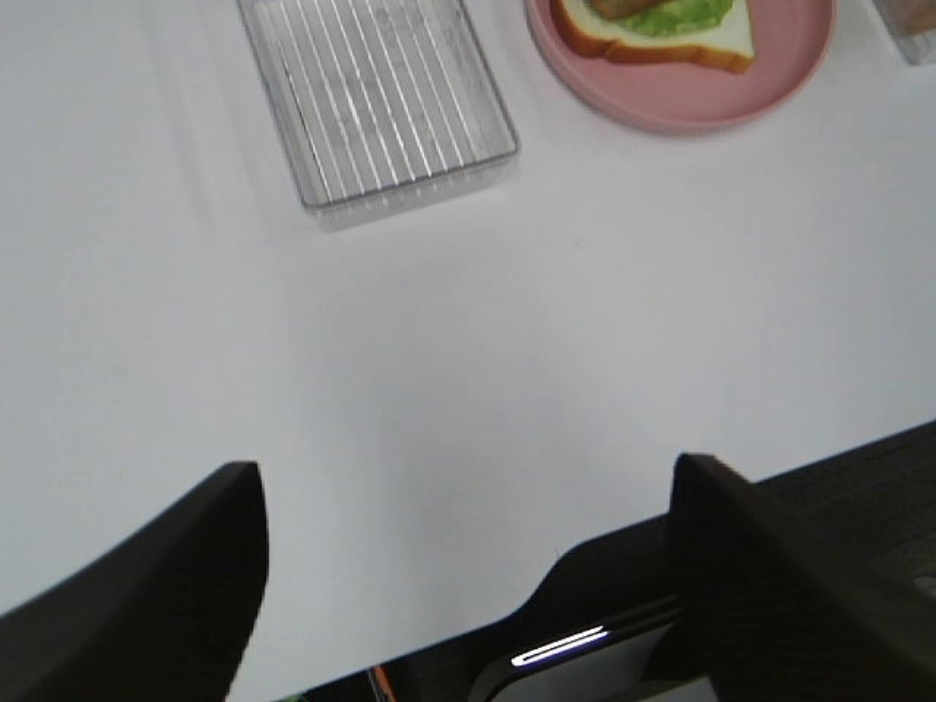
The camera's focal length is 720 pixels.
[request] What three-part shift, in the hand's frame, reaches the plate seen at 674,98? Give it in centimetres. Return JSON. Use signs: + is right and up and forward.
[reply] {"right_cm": 14.7, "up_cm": 3.8, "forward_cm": 40.5}
